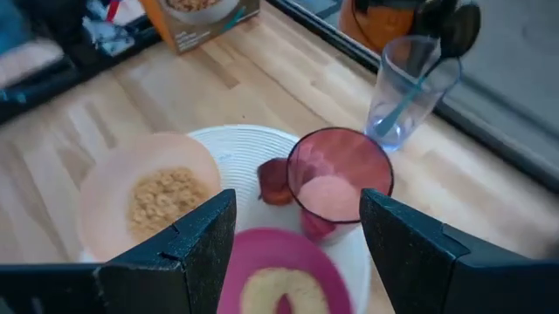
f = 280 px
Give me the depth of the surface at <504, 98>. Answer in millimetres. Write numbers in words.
One thousand five hundred eight millimetres.

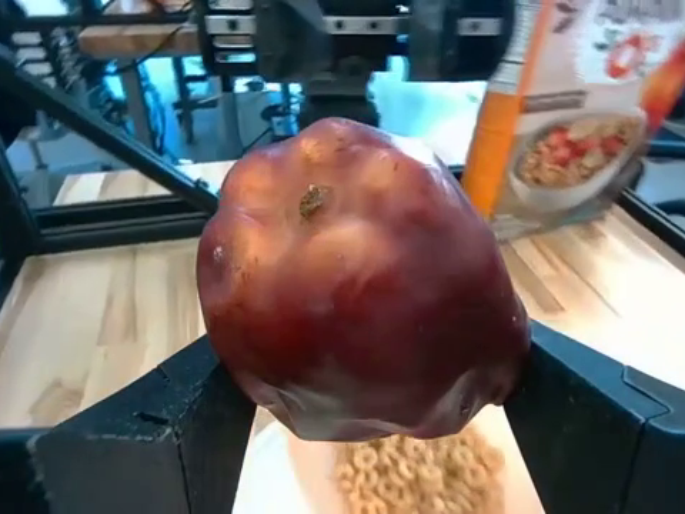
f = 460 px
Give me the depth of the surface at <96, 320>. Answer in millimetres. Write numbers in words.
Four hundred thirty-nine millimetres.

